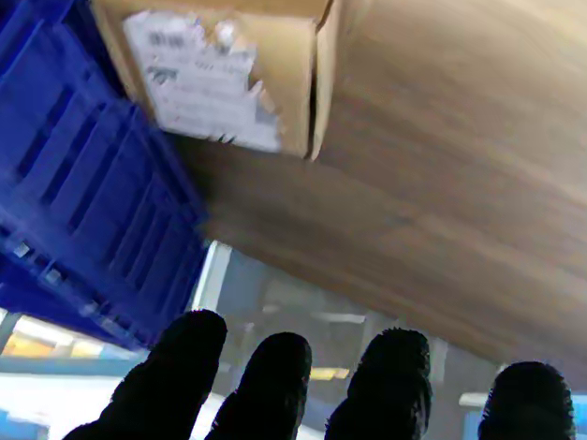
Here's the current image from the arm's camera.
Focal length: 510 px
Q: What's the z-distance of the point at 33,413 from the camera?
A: The point at 33,413 sits about 43.1 cm away.
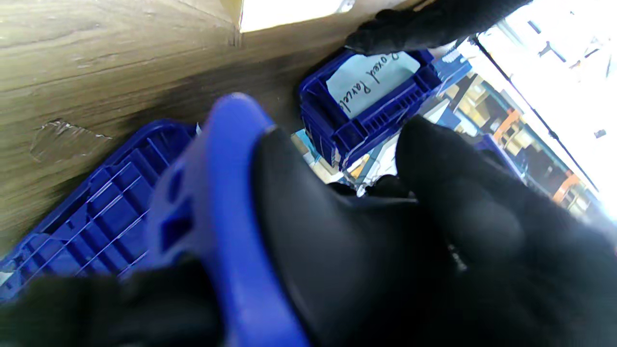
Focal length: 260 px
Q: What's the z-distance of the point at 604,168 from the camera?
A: The point at 604,168 sits about 108.5 cm away.
